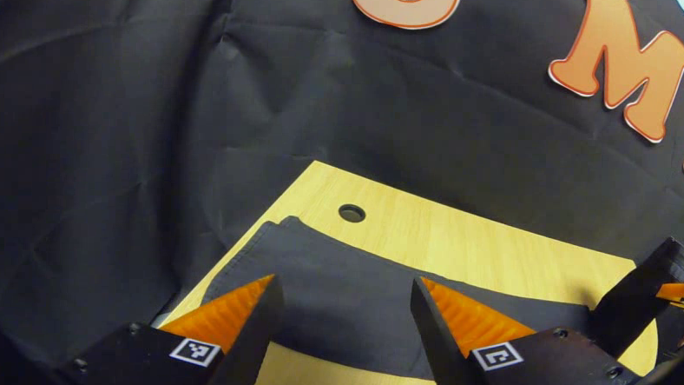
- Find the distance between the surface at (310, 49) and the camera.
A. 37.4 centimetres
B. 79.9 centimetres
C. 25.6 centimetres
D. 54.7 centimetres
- D. 54.7 centimetres
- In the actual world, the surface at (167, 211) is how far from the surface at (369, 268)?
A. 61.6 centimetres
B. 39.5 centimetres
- A. 61.6 centimetres
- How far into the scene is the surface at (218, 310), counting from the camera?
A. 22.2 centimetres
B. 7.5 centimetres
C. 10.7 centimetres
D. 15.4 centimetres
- C. 10.7 centimetres
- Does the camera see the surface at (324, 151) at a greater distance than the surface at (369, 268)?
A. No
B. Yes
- B. Yes
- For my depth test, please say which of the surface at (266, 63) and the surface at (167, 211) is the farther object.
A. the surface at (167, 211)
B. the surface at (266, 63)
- A. the surface at (167, 211)
